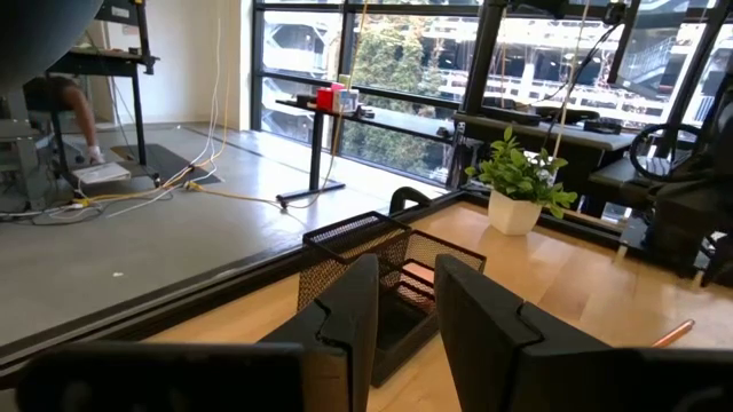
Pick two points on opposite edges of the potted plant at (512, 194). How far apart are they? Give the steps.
True span ~ 14.5 cm
Edges: (490, 217), (549, 157)
Apparent span = sqrt((549 - 490)**2 + (217 - 157)**2) = 84 px
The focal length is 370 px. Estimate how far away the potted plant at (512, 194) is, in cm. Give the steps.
Depth = focal length * true span / apparent span = 370 * 14.5 / 84 = 63.9 cm
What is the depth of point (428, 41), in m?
3.35
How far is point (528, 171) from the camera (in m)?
0.61
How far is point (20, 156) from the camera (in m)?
2.27
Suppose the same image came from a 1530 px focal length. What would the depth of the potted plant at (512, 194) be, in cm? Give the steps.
Depth = focal length * true span / apparent span = 1530 * 14.5 / 84 = 264.1 cm
